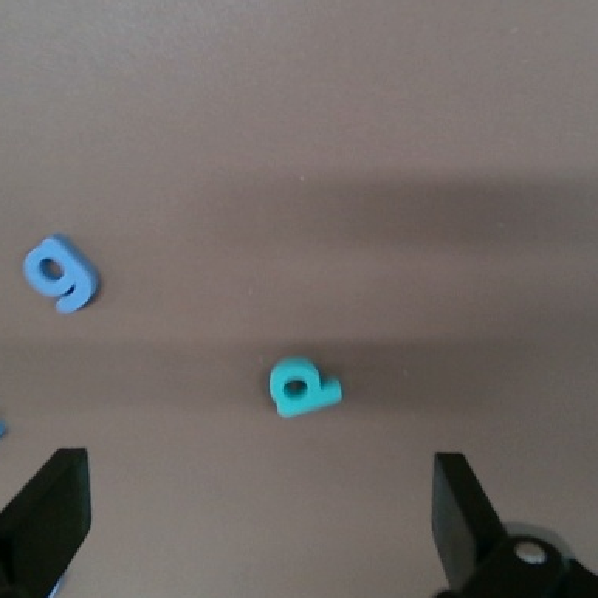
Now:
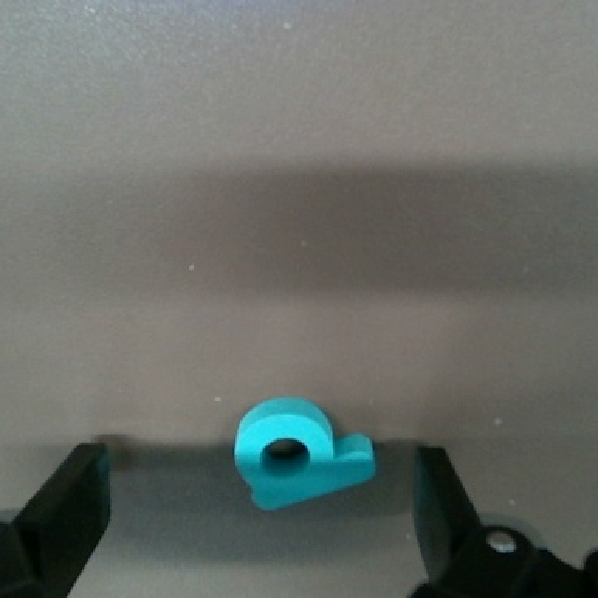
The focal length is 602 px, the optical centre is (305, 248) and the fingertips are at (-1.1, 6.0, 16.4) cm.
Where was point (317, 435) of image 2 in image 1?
[312, 378]
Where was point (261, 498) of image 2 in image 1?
[282, 410]
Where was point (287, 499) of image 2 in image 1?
[297, 411]
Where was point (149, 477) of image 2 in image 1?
[220, 399]
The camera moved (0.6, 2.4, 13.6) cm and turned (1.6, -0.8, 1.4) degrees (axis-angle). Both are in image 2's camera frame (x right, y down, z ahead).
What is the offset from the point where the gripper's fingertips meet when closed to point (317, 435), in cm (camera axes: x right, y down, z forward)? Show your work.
Same point in image 1: (312, 378)
Lens distortion: small
Corrected for the turn = (312, 378) rotated by (-1.6, 0.8, -1.4) degrees = (324, 395)
Shift in y = 395 - 435 = -40 px
Pixels from centre = 395 - 248 = 147 px
Depth = (focal length * move down - pixels from centre * move ahead) / shift = (602 * 2.4 - 147 * 13.6) / (-40) = (1444.8 - 1999.2) / (-40) = -554.4 / (-40) = 13.9 cm
Right of the camera = (x - centre x) * depth / focal length = (317 - 305) * 13.9 / 602 = 0.3 cm
Down from the camera = (y - centre y) * depth / focal length = (435 - 248) * 13.9 / 602 = 4.3 cm
From the fingertips = (right, down, depth) - fingertips = (0.3, 4.3, 13.9) - (-1.1, 6.0, 16.4) = (1.4, -1.7, -2.5) cm
Would closing now pinch that exact spot? no
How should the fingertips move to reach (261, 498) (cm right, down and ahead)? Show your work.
Same point in image 1: (282, 410)
Lens distortion: small
Corrected for the turn = (282, 410) rotated by (-1.6, 0.8, -1.4) degrees = (294, 429)
Shift in y = 429 - 498 = -69 px
Pixels from centre = 429 - 248 = 181 px
Depth = (focal length * move down - pixels from centre * move ahead) / shift = (602 * 2.4 - 181 * 13.6) / (-69) = (1444.8 - 2461.6) / (-69) = -1016.8 / (-69) = 14.7 cm
Right of the camera = (x - centre x) * depth / focal length = (261 - 305) * 14.7 / 602 = -1.1 cm
Down from the camera = (y - centre y) * depth / focal length = (498 - 248) * 14.7 / 602 = 6.1 cm
From the fingertips = (right, down, depth) - fingertips = (-1.1, 6.1, 14.7) - (-1.1, 6.0, 16.4) = (0.0, 0.1, -1.7) cm
Would closing now pinch that exact spot? yes
